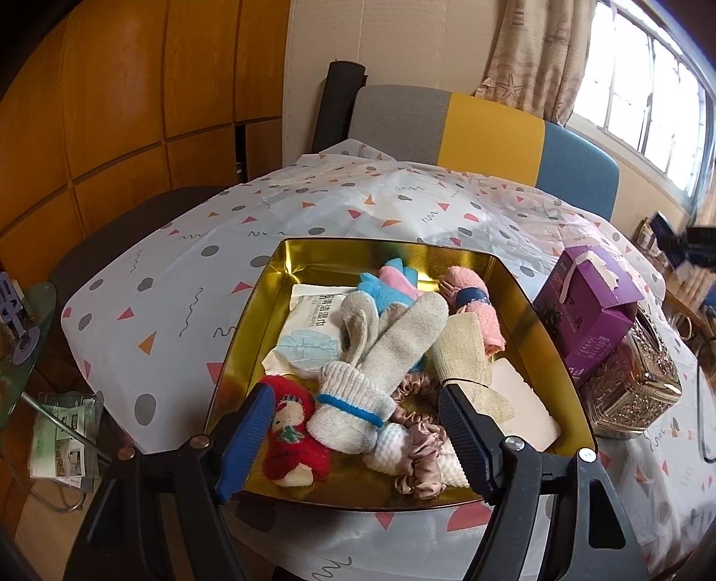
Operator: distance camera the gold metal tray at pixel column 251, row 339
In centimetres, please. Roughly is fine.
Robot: ~23 cm
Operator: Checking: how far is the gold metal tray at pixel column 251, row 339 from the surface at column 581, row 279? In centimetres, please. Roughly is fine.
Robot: ~31 cm
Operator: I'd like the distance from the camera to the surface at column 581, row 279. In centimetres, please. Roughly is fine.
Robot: ~19 cm
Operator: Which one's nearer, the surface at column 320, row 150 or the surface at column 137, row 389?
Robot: the surface at column 137, row 389
